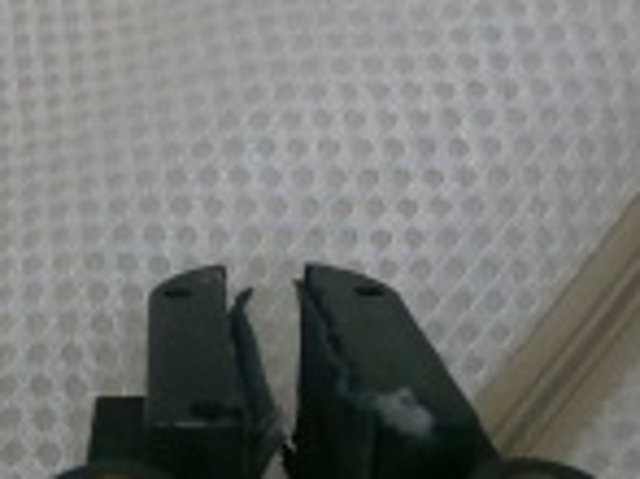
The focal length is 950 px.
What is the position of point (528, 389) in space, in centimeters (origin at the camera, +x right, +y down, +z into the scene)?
(2.3, 1.7, 11.1)

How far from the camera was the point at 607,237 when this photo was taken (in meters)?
0.121

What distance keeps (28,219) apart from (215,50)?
0.036 m

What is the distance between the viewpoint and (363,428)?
0.077 m

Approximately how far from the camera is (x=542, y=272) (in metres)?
0.118

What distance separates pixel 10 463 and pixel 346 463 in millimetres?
40

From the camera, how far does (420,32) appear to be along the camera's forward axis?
0.424 feet

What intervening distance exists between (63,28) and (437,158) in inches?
2.33

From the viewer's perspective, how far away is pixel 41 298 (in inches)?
4.25

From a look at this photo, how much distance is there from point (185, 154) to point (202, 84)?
1.2 centimetres

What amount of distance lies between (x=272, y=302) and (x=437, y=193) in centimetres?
2.5

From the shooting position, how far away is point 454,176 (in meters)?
0.119

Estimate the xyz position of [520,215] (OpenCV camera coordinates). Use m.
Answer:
(0.024, -0.003, 0.120)

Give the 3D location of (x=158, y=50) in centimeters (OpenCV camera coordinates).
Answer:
(-2.3, -2.7, 13.3)

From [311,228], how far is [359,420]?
0.040m

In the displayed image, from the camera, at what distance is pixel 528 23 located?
13.0 cm

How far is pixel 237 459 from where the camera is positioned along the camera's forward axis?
0.076 m

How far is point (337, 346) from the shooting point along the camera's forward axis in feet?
0.286
